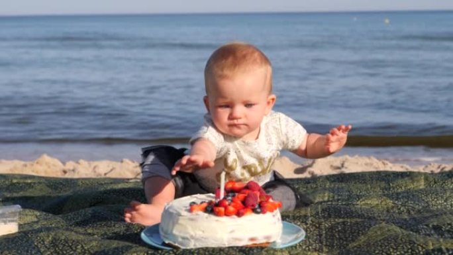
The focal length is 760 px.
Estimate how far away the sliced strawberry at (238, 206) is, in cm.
311.5
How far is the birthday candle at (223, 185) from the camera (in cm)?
320.3
